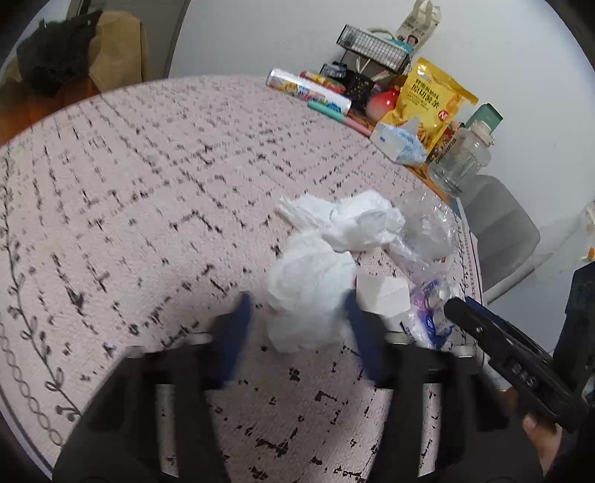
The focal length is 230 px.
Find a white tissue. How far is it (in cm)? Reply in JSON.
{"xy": [364, 220], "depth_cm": 15.1}
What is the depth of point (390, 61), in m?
0.571
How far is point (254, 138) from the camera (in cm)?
26.2
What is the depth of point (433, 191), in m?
0.455
